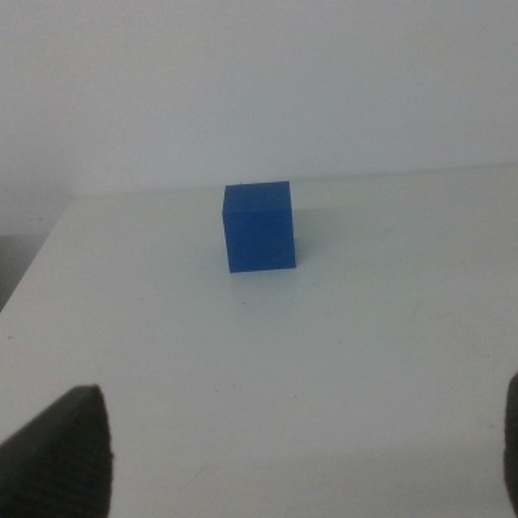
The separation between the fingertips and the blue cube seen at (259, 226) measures 35.7 centimeters.
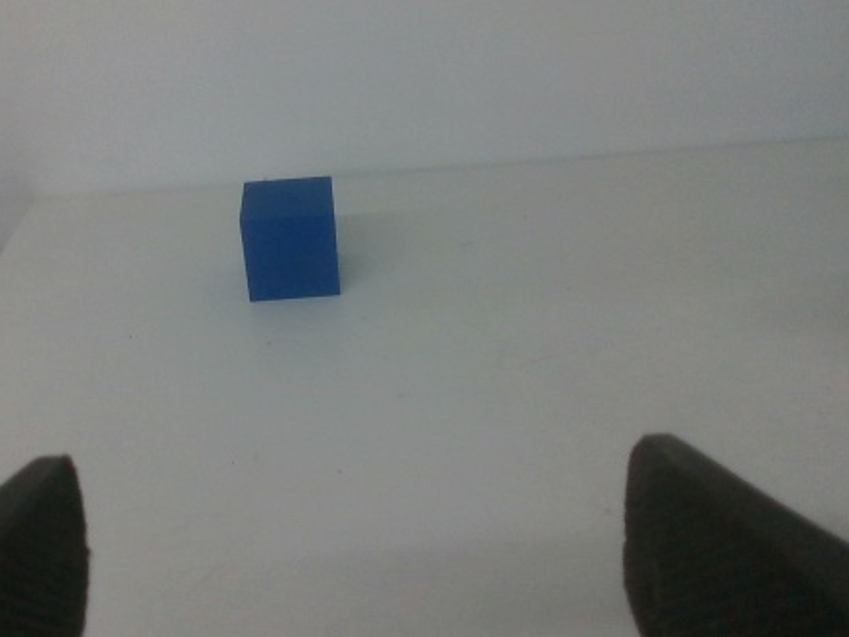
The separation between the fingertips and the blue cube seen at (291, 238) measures 35.7 centimeters.
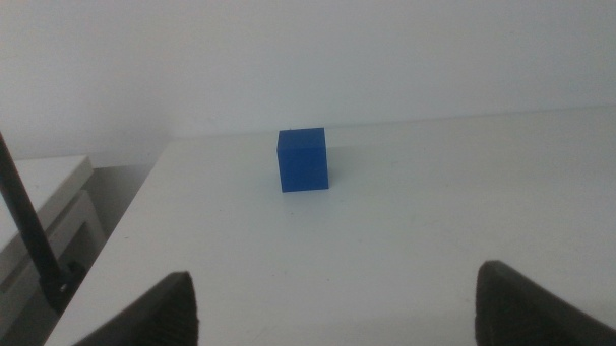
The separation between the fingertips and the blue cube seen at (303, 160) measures 35.8 centimeters.
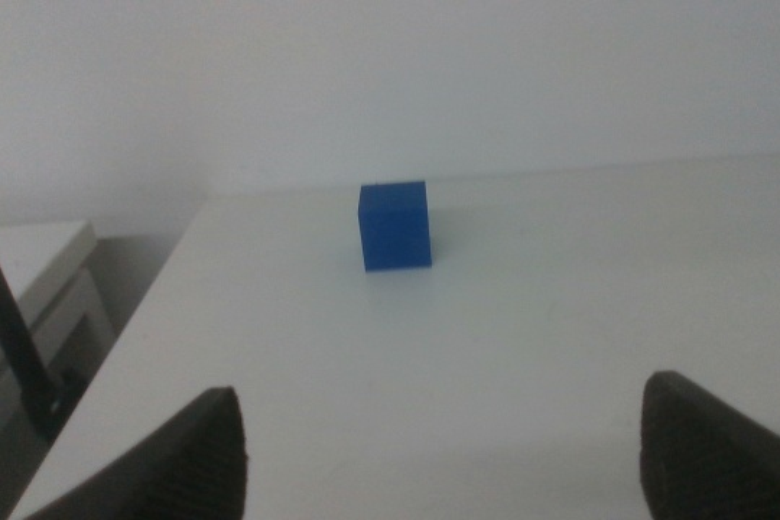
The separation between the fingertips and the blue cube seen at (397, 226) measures 36.0 centimeters.
